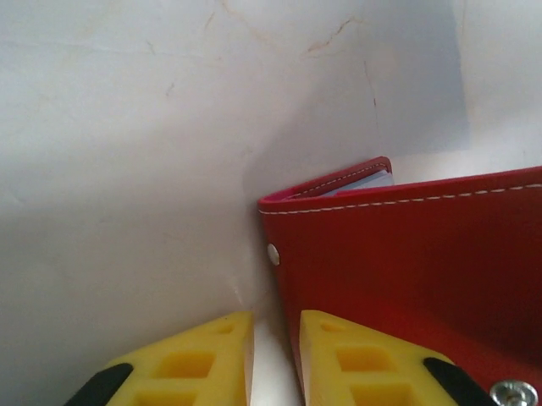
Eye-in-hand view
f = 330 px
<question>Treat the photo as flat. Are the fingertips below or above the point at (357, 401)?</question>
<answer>In the photo, the fingertips are above the point at (357, 401).</answer>
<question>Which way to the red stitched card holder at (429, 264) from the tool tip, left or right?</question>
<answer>Right, that's it.</answer>
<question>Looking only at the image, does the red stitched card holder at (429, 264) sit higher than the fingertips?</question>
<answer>Yes.</answer>
